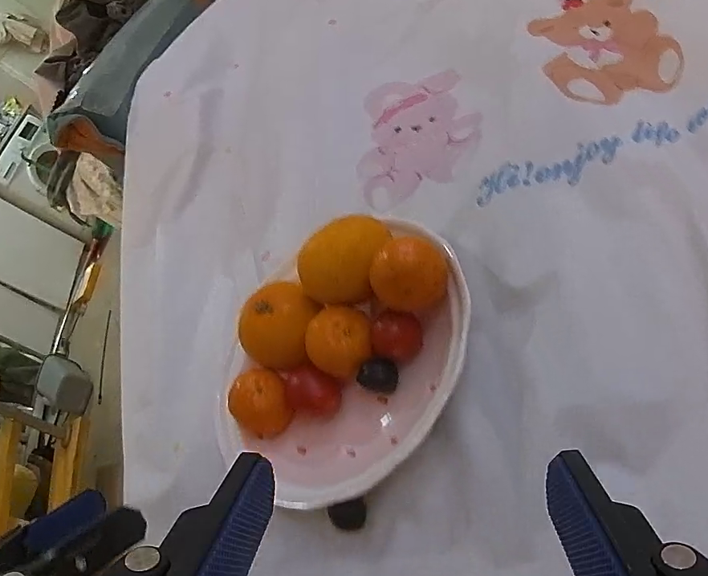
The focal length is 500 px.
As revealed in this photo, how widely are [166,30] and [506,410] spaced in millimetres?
777

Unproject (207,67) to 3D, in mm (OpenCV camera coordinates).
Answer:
(-208, -307, 621)

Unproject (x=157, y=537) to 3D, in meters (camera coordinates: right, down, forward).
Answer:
(-0.157, 0.185, 0.325)

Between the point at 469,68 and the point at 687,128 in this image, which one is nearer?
the point at 687,128

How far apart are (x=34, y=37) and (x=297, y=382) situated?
333.1 centimetres

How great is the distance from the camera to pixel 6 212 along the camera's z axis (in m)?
2.232

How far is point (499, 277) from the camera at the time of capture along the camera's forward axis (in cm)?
26.9

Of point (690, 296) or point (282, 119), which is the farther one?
point (282, 119)

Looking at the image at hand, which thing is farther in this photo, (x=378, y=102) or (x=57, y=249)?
(x=57, y=249)

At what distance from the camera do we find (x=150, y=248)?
50.9 cm

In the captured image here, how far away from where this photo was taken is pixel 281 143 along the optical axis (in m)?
0.489

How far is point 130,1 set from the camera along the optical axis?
74.6 cm

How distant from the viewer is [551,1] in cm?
35.2

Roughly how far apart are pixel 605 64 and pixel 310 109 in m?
0.293

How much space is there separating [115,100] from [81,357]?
1.849m

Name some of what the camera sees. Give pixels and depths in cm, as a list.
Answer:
- shallow round pink-and-white plate [422,434]: 23.2 cm

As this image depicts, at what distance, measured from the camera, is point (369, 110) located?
0.431m

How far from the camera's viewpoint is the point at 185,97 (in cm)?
57.7
